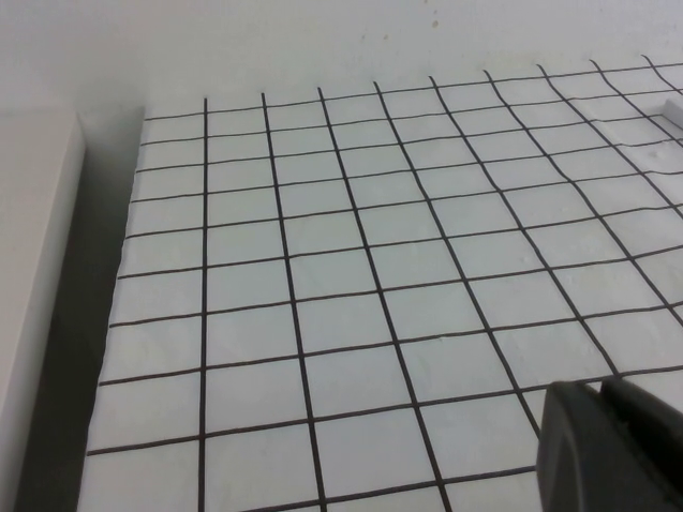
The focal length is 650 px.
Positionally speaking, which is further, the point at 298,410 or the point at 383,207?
the point at 383,207

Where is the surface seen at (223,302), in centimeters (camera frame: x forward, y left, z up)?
(36.6, 6.7, -2.6)

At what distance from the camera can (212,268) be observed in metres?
0.390

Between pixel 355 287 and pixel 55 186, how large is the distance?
24.7 cm

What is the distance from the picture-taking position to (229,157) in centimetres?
49.4

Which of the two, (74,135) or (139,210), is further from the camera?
(74,135)

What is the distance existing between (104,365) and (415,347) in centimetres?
15.9

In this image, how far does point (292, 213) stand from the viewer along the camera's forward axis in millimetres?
432

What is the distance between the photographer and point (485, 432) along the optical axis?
29.3 centimetres

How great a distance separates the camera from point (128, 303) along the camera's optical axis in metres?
0.367

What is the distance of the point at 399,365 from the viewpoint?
0.325 meters

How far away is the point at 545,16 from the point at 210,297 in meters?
0.404

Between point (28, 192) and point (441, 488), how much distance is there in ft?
1.173

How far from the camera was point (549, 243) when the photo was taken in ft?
1.305

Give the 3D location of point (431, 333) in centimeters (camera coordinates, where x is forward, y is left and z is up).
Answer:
(34.1, -4.8, -4.1)

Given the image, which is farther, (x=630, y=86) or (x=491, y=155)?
(x=630, y=86)

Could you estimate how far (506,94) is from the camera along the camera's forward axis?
56.1cm
